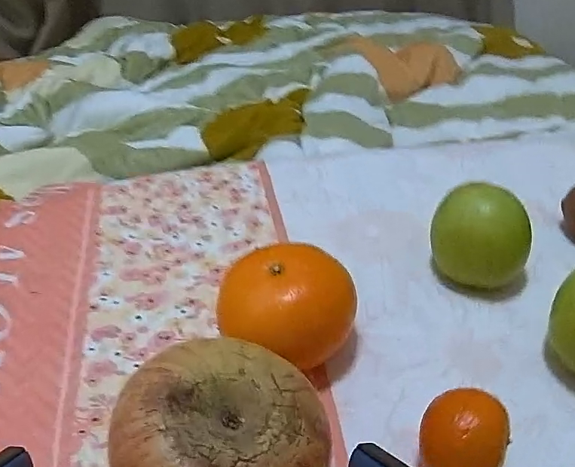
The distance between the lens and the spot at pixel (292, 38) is 112.8 centimeters.
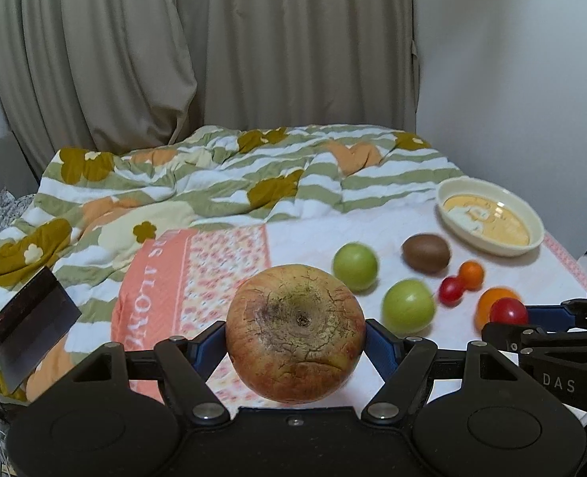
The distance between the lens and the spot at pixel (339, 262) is 31.5 centimeters.
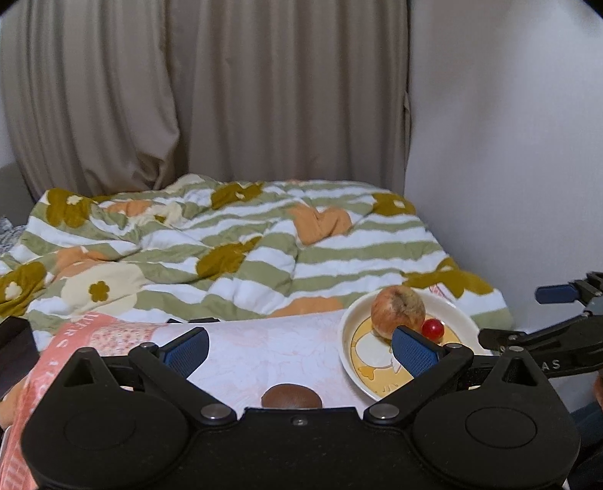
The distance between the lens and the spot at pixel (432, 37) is 86.8 centimeters.
